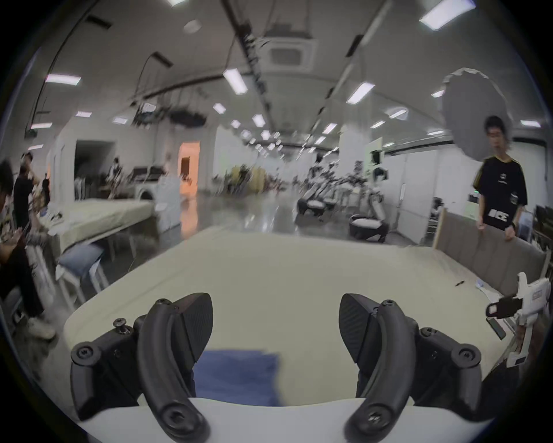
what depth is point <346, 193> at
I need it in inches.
about 149.4 inches
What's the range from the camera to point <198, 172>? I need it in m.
about 6.594 meters
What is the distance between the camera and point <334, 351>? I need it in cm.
about 30.1 centimeters
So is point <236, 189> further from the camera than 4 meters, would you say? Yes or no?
yes
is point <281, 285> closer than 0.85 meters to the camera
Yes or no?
yes
